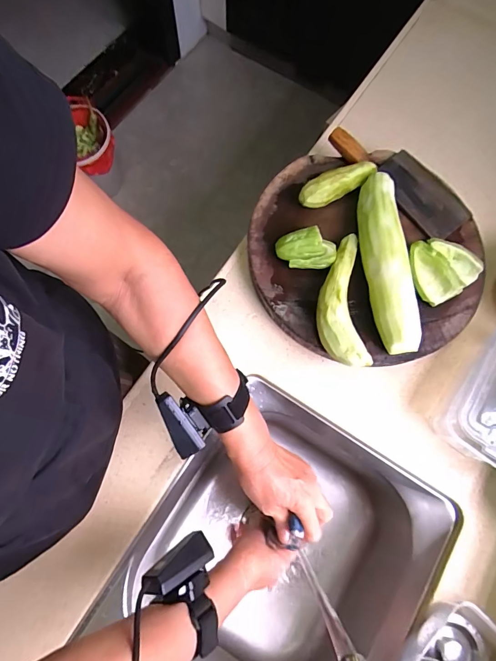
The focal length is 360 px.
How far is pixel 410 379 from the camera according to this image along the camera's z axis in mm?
559

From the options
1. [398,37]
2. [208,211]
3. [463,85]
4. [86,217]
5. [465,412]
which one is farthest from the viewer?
[208,211]

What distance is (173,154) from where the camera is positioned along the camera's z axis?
5.467 feet

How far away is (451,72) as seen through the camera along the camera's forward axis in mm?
911

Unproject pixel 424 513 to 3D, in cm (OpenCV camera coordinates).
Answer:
(25.7, 26.7, 52.7)

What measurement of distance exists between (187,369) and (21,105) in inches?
9.39

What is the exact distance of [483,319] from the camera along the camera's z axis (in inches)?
23.62

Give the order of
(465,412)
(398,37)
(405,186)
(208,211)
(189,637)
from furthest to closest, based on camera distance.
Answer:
1. (208,211)
2. (398,37)
3. (405,186)
4. (465,412)
5. (189,637)

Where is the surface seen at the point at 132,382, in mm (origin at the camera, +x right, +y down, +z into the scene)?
(-173, 78, 542)

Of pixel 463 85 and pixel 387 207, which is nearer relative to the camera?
pixel 387 207

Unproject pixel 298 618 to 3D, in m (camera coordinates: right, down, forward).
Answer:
(0.087, 0.493, 0.619)

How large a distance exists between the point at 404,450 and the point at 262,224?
41.1cm

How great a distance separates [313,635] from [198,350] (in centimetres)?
57.6

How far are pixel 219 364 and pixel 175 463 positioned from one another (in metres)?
0.23

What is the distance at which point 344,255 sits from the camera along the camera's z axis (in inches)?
20.89

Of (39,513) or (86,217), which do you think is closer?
(86,217)

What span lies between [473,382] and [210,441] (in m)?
0.38

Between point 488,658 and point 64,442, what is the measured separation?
571 mm

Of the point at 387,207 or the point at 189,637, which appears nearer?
the point at 189,637

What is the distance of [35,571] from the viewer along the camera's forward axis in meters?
0.47

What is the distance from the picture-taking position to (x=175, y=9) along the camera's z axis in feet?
5.62

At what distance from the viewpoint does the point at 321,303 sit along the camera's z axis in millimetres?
512

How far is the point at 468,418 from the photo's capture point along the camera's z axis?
474 mm
